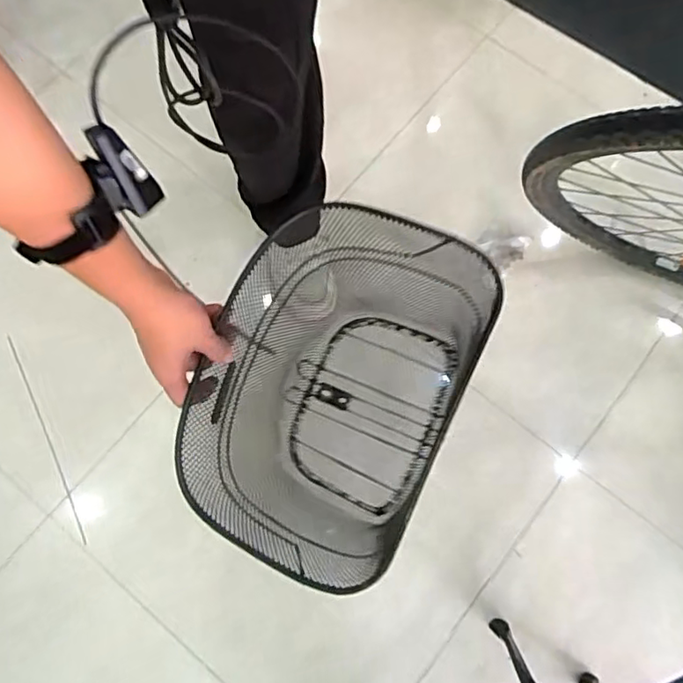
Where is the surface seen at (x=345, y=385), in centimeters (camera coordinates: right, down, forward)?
(0.5, 5.8, 80.6)

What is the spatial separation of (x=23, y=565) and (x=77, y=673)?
182 millimetres

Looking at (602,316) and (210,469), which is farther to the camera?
(602,316)

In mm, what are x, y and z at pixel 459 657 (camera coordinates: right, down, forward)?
(183, 488, 931)

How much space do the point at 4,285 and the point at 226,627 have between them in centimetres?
69.2

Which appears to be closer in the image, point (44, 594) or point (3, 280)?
point (44, 594)

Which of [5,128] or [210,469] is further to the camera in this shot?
[210,469]

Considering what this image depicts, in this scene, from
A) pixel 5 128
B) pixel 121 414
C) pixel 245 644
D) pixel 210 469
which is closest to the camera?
pixel 5 128

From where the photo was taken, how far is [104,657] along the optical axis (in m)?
0.903

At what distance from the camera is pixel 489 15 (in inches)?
48.46

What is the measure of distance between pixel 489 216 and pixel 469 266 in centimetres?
15.3

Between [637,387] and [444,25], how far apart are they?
799mm

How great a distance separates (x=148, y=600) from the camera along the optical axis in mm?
914

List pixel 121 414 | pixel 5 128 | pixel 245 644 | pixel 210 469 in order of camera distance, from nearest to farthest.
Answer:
pixel 5 128 → pixel 210 469 → pixel 245 644 → pixel 121 414

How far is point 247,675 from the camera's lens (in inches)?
35.56

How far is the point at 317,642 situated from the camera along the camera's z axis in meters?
0.925

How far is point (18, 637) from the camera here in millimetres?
896

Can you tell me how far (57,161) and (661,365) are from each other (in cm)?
99.2

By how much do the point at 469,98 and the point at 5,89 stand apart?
3.307 feet

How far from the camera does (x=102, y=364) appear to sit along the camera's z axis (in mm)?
1034

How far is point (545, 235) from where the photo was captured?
1.114 m

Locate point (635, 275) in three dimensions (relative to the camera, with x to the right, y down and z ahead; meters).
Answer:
(0.535, -0.121, 1.097)

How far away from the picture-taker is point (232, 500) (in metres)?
0.612
